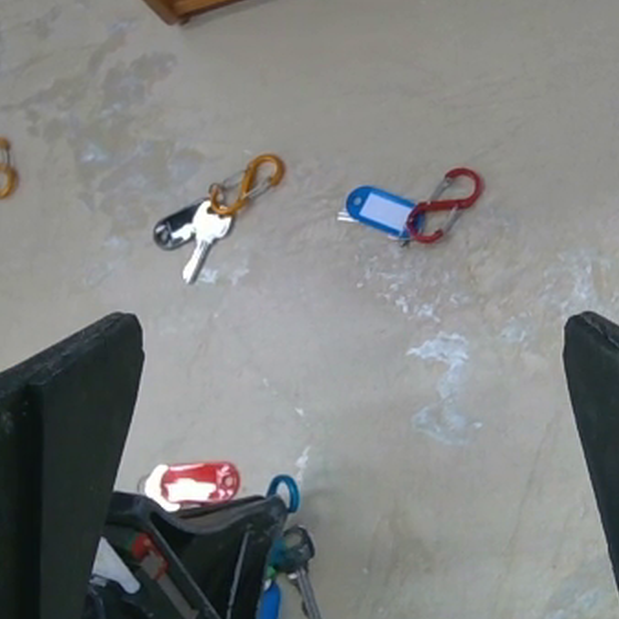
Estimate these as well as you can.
1. Is the horizontal gap from the red carabiner to the left edge bigger than half the image width?
Options: no | yes
yes
2. With only rightward moves allowed in the camera's view, which of the red carabiner or the silver key located at x=211, y=226 should be moved to close the gap between them?
Options: the red carabiner | the silver key
the silver key
